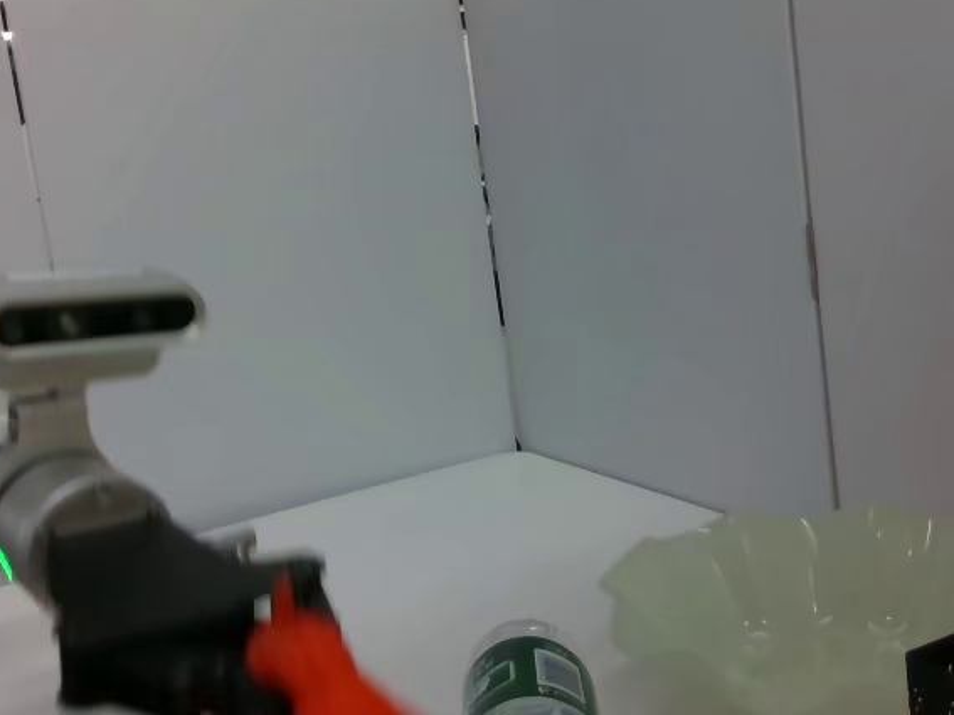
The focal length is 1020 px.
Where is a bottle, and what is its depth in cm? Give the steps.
Location: (534, 677)
Opposite edges: (470, 667), (584, 667)
Span in the image = 584 - 470 = 114 px
Actual span ≈ 5.1 cm
Distance from the camera = focal length * actual span / span in the image = 1020 * 5.1 / 114 = 45.6 cm
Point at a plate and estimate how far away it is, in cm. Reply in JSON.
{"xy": [795, 579], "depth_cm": 55.6}
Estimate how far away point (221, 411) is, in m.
0.91
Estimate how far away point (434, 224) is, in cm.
97.4
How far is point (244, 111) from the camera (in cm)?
89.7
